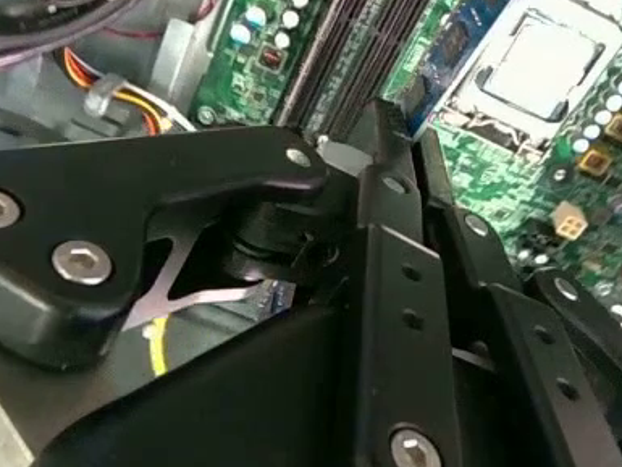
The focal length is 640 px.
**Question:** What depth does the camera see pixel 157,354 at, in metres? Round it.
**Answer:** approx. 0.28 m

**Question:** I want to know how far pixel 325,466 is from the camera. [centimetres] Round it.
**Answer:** approx. 7 cm

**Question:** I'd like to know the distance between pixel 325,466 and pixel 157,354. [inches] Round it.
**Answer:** approx. 9 in

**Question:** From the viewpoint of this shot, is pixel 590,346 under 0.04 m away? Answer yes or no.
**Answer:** no

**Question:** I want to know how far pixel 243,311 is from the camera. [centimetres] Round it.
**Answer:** approx. 36 cm

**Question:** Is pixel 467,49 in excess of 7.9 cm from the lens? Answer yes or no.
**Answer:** yes

